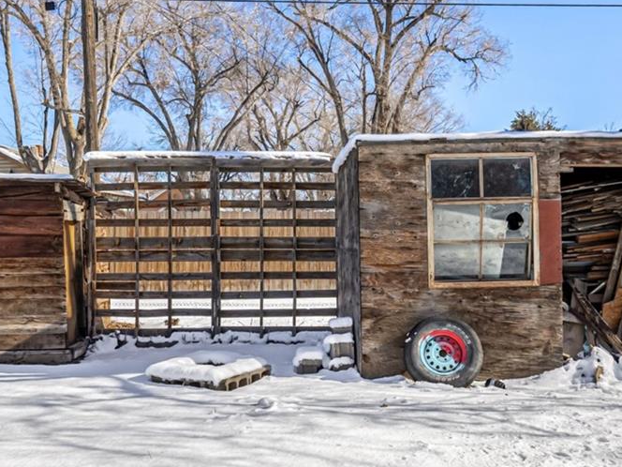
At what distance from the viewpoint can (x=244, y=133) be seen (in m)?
34.5

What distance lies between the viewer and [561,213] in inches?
309

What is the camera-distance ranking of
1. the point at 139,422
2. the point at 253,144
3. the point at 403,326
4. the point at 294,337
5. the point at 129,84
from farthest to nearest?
the point at 253,144 → the point at 129,84 → the point at 294,337 → the point at 403,326 → the point at 139,422

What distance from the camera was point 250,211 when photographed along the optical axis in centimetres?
1020

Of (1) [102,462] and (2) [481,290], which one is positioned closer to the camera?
(1) [102,462]

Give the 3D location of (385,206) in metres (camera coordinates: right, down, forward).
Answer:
(0.87, -0.32, 7.29)

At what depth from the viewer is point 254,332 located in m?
9.85

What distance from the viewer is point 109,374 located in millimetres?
7448

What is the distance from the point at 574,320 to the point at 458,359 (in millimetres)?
1707

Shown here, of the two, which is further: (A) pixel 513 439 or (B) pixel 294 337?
(B) pixel 294 337

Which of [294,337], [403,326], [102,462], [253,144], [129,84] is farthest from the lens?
[253,144]

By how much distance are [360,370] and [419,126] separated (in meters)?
23.7

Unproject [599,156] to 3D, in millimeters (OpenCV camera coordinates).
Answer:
(3501, -949, 7554)

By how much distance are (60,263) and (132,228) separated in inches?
74.1

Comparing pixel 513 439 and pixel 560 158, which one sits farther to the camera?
pixel 560 158

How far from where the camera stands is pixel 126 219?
9.77 meters

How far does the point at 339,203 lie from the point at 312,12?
56.2 feet

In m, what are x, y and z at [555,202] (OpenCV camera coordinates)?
(2.89, -0.38, 7.34)

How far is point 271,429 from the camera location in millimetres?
5099

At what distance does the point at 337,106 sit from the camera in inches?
1038

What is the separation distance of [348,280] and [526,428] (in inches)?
139

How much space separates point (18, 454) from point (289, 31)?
76.8 ft

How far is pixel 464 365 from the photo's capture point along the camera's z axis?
7115 mm
